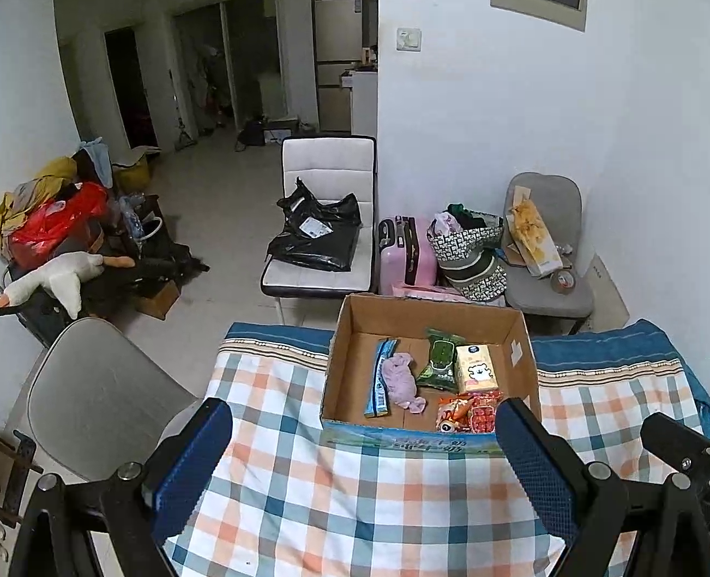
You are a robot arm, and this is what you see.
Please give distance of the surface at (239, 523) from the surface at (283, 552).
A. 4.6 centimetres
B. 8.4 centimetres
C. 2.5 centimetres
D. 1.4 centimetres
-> B
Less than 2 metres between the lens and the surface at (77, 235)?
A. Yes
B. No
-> A
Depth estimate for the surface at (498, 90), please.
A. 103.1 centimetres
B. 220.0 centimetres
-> A
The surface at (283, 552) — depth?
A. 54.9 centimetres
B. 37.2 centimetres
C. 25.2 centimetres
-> B
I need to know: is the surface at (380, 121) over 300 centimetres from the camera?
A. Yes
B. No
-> B
